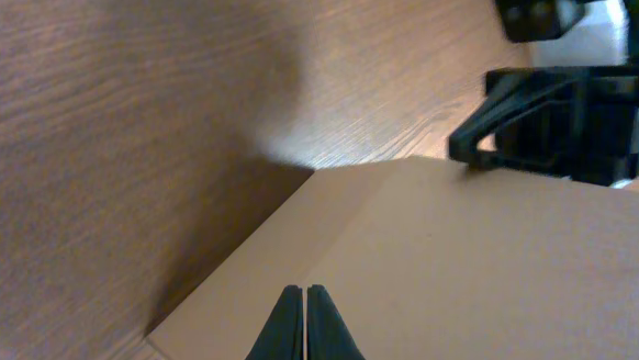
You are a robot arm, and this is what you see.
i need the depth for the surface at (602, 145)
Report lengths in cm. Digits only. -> 21.6
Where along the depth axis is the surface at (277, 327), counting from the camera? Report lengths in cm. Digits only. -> 6.9
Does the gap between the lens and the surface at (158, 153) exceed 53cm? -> No.
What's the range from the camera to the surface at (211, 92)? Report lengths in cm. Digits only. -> 26.3
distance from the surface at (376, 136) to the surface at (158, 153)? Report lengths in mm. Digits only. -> 230
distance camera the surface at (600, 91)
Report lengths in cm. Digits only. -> 21.4
